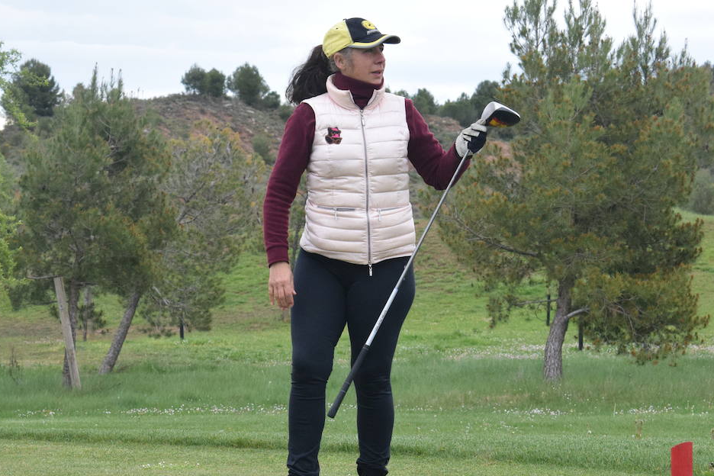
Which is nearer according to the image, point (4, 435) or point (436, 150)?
point (436, 150)

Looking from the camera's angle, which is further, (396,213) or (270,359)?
(270,359)

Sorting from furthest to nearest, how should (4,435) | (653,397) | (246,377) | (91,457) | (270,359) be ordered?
(270,359)
(246,377)
(653,397)
(4,435)
(91,457)

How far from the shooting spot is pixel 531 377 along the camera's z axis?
913 inches

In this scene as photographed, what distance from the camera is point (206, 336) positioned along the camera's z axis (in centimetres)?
4485

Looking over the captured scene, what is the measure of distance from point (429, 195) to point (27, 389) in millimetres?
9639

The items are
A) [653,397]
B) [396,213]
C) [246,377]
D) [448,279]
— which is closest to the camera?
[396,213]

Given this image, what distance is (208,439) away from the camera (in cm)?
1003

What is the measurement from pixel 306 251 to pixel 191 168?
30.2 m

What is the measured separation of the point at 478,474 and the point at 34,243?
20036 millimetres

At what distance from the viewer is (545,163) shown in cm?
2070

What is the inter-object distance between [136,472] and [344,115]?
301 centimetres

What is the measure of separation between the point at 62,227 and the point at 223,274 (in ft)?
114

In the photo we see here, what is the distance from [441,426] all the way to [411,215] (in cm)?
876

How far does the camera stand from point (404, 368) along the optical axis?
26323 millimetres

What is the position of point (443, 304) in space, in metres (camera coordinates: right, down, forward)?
(4.20, 3.24, 51.80)

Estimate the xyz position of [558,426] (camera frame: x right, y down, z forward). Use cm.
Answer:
(261, 244, 1382)

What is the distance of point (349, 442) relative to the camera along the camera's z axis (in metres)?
9.60

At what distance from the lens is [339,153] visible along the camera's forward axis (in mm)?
5297

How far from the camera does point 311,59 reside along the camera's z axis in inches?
227

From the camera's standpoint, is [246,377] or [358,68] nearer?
[358,68]

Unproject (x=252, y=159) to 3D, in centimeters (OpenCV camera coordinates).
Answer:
(-493, -374, 5072)

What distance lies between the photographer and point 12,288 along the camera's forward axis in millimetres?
25630
